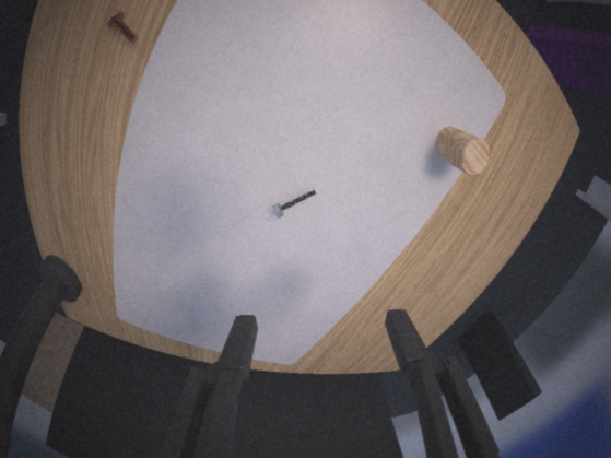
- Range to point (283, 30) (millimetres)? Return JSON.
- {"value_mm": 159}
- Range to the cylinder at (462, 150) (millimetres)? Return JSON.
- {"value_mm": 187}
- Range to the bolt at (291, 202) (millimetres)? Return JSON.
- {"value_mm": 243}
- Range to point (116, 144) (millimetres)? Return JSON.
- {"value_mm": 192}
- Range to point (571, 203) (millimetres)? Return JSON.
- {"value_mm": 1212}
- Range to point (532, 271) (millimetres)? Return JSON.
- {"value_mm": 1611}
